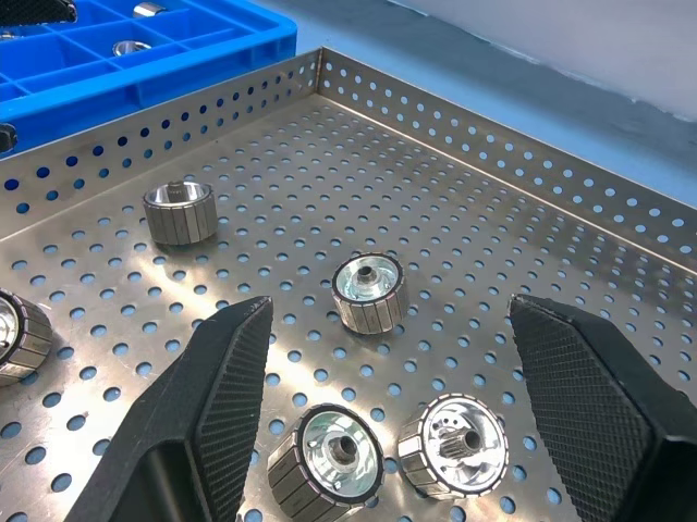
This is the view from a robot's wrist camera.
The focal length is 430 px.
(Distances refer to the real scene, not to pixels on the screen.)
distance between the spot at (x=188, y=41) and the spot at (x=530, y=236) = 309mm
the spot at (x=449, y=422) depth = 178mm
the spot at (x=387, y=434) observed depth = 192mm
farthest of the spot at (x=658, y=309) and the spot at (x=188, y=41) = the spot at (x=188, y=41)
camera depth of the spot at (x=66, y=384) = 185mm
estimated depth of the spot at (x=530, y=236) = 311mm
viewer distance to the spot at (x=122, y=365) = 195mm
